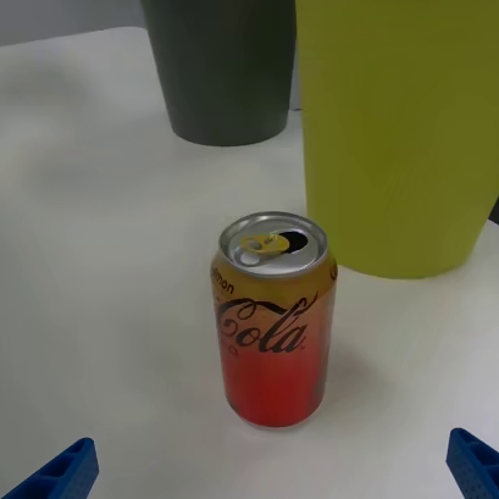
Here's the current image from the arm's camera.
I'm about to grab the can at (273,292). How wide is it in m?
0.063

